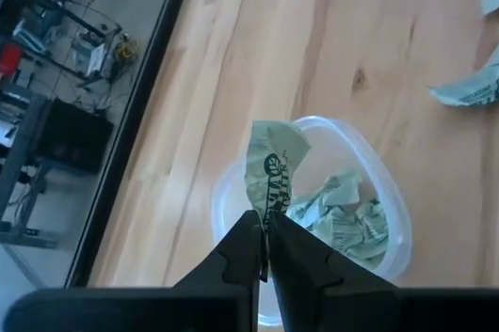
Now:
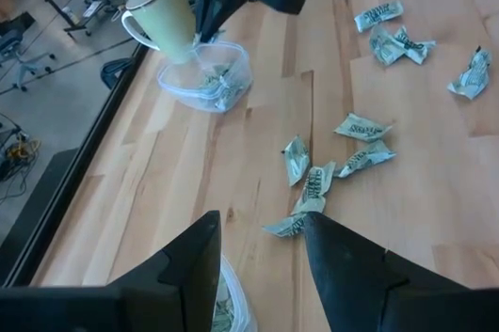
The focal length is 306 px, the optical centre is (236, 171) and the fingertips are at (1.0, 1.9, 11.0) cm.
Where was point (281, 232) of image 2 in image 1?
[469, 97]
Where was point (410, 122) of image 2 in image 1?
out of view
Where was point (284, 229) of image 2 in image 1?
[478, 91]
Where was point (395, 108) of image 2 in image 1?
out of view
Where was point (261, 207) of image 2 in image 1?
[418, 60]
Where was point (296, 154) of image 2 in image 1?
out of view
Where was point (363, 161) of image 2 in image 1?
out of view
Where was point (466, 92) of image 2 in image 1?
out of view
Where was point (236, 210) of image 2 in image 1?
[370, 71]
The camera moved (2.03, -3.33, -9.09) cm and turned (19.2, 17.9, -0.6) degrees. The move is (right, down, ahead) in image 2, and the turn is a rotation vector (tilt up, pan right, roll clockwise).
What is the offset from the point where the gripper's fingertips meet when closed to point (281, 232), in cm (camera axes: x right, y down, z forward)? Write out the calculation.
Match in image 1: (469, 97)
Lens distortion: small
Without the rotation = (469, 97) rotated by (-19.2, -17.9, 0.6) degrees = (341, 207)
Parallax in x = 341 - 281 = 60 px
Pixels from centre = 341 - 236 = 105 px
Depth = (focal length * move right - pixels from centre * move ahead) / parallax = (306 * 2.03 - 105 * (-9.09)) / 60 = (621.18 - (-954.45)) / 60 = 1575.63 / 60 = 26.3 cm
Right of the camera = (x - centre x) * depth / focal length = (281 - 236) * 26.3 / 306 = 3.9 cm
Down from the camera = (y - centre y) * depth / focal length = (232 - 171) * 26.3 / 306 = 5.2 cm
From the fingertips = (right, down, depth) - fingertips = (3.9, 5.2, 26.3) - (1.0, 1.9, 11.0) = (2.9, 3.3, 15.3) cm
Would closing now pinch that exact spot? no
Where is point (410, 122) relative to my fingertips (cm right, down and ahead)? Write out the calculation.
Match in image 1: out of view, so can't triangulate
Depth by eye ≈ 28.3 cm
Right of the camera ≈ 16.3 cm
Down from the camera ≈ -4.5 cm
From the fingertips = (right, down, depth) - fingertips = (16.3, -4.5, 28.3) - (1.0, 1.9, 11.0) = (15.3, -6.4, 17.3) cm
Would closing now pinch that exact spot? no
